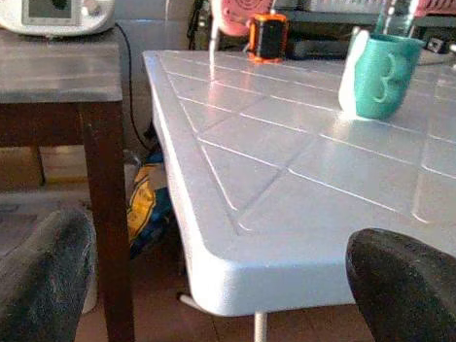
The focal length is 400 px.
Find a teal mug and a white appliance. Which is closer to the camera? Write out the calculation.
Teal mug: pixel (381, 61), depth: about 43.0 cm
White appliance: pixel (47, 8), depth: about 80.4 cm
Compare the depths: 43.0 < 80.4
Closer: teal mug
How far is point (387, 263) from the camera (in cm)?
8.4
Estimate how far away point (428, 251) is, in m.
0.081
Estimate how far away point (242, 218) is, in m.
0.278
